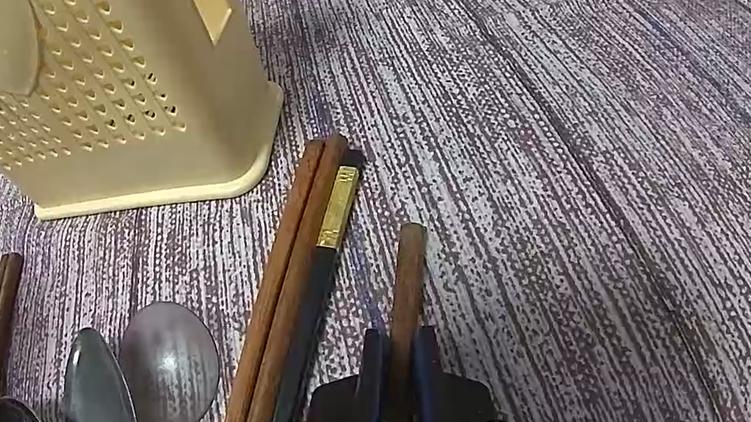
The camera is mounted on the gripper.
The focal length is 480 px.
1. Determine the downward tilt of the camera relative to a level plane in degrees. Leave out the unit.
53
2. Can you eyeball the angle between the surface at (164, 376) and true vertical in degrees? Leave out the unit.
64
